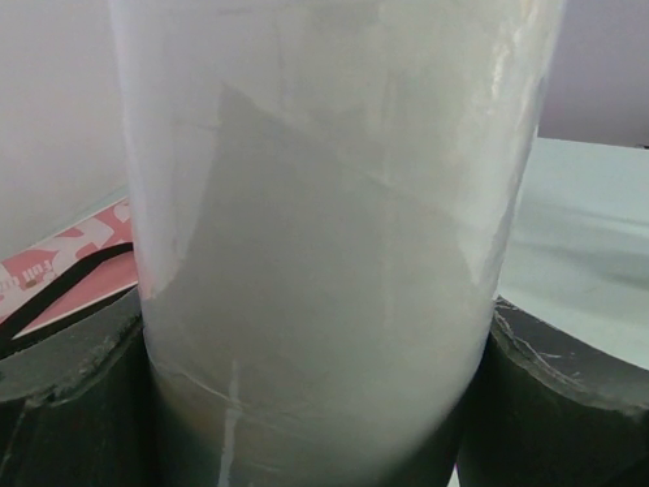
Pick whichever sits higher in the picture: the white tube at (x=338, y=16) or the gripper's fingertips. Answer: The white tube at (x=338, y=16)
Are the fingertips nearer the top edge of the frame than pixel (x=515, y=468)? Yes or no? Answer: Yes
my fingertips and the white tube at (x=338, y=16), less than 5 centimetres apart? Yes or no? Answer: No
